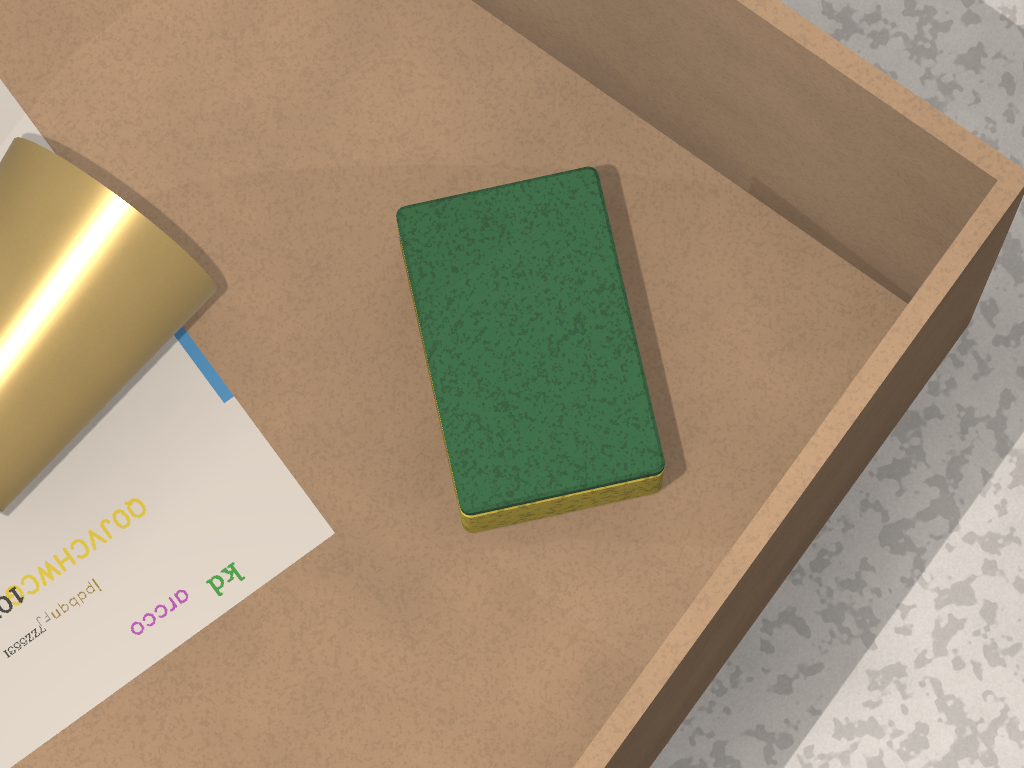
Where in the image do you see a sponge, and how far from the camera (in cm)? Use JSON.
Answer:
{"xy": [531, 349], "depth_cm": 121.4}

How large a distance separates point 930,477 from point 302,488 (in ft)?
0.57

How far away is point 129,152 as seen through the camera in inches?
49.68

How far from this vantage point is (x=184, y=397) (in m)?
1.25

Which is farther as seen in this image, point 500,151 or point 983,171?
point 500,151

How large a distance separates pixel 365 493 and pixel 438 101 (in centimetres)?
11.3

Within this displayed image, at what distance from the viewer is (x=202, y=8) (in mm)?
1270

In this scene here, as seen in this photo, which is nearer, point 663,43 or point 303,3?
point 663,43

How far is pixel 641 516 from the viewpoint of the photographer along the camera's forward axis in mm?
1240

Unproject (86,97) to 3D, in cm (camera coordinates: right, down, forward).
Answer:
(-11.9, -8.0, 126.5)

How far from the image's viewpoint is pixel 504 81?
1265 millimetres

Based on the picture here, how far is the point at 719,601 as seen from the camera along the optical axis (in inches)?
41.99

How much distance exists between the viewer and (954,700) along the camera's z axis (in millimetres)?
1232

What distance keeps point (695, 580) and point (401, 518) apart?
0.270 ft

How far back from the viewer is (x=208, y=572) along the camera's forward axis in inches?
48.74

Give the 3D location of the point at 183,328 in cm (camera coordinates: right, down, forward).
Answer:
(-9.1, -1.5, 125.2)

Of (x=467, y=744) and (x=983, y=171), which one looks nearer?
(x=983, y=171)

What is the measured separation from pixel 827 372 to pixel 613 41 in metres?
0.11
